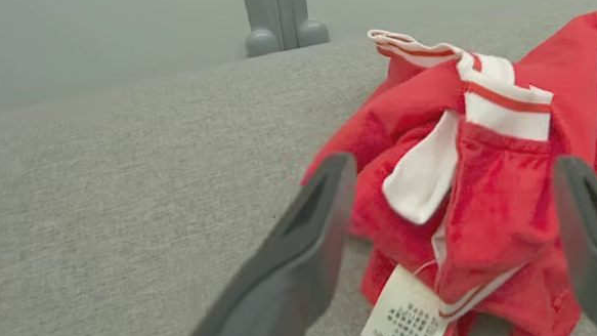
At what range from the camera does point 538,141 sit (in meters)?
0.154

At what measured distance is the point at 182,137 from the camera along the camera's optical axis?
0.310 m

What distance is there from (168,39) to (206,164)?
419 mm

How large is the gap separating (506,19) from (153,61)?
44.8cm

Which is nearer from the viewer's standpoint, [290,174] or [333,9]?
[290,174]

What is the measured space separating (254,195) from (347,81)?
11.4 centimetres

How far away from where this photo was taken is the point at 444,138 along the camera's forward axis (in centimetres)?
15.5

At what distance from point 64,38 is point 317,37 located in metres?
0.291

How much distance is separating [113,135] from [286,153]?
0.106 m

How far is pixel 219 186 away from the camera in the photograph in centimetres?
27.1

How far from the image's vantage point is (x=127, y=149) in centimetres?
30.9

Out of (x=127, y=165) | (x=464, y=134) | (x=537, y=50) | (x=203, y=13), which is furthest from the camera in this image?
(x=203, y=13)

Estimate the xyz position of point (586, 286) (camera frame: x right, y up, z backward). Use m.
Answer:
(0.047, -0.020, -0.075)

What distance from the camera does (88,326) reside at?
0.736ft

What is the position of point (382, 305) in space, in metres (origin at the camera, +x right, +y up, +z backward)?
(0.029, -0.048, -0.173)

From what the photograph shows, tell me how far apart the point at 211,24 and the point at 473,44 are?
1.277ft

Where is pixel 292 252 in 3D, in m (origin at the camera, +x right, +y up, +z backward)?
(-0.001, -0.013, -0.081)

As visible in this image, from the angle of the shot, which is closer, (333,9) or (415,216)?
(415,216)

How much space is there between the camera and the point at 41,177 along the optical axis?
0.300m

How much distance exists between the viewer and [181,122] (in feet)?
1.058

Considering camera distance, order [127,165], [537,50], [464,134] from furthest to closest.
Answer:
[127,165]
[537,50]
[464,134]

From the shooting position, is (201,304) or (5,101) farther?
(5,101)

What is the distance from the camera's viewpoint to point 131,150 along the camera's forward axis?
0.308 m
